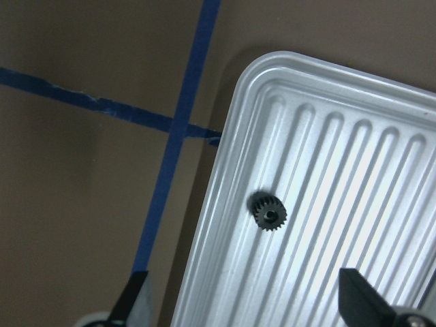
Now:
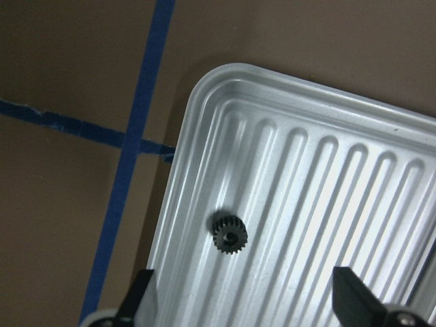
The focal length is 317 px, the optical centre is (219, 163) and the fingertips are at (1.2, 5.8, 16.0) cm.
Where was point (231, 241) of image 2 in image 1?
[271, 218]
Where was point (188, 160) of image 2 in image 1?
[231, 144]
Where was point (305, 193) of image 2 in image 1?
[340, 174]
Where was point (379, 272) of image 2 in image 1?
[402, 258]
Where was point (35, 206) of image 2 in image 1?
[87, 188]
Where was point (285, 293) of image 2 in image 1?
[318, 270]
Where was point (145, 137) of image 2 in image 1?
[191, 122]
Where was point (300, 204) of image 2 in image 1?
[334, 184]
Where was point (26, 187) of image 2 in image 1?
[79, 170]
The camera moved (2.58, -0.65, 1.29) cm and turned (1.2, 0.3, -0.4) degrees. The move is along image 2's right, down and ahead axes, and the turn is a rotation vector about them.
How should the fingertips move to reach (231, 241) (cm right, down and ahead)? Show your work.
In image 1: (271, 218)
Lens distortion: small
Corrected for the turn = (271, 218) rotated by (-1.2, -0.3, 0.4) degrees = (269, 225)
Shift in x = 269 - 231 = 38 px
Pixels from centre = 269 - 219 = 50 px
Depth = (focal length * move right - pixels from centre * move ahead) / shift = (317 * 2.58 - 50 * 1.29) / 38 = (817.86 - 64.5) / 38 = 753.36 / 38 = 19.8 cm
Right of the camera = (x - centre x) * depth / focal length = (231 - 219) * 19.8 / 317 = 0.7 cm
Down from the camera = (y - centre y) * depth / focal length = (241 - 163) * 19.8 / 317 = 4.9 cm
From the fingertips = (right, down, depth) - fingertips = (0.7, 4.9, 19.8) - (1.2, 5.8, 16.0) = (-0.5, -0.9, 3.8) cm
Between the fingers? no
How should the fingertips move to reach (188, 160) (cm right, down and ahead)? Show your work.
In image 1: (231, 144)
Lens distortion: small
Corrected for the turn = (231, 144) rotated by (-1.2, -0.3, 0.4) degrees = (229, 151)
Shift in x = 229 - 188 = 41 px
Pixels from centre = 229 - 219 = 10 px
Depth = (focal length * move right - pixels from centre * move ahead) / shift = (317 * 2.58 - 10 * 1.29) / 41 = (817.86 - 12.9) / 41 = 804.96 / 41 = 19.6 cm
Right of the camera = (x - centre x) * depth / focal length = (188 - 219) * 19.6 / 317 = -1.9 cm
Down from the camera = (y - centre y) * depth / focal length = (160 - 163) * 19.6 / 317 = -0.2 cm
From the fingertips = (right, down, depth) - fingertips = (-1.9, -0.2, 19.6) - (1.2, 5.8, 16.0) = (-3.1, -6.0, 3.6) cm
Between the fingers? no
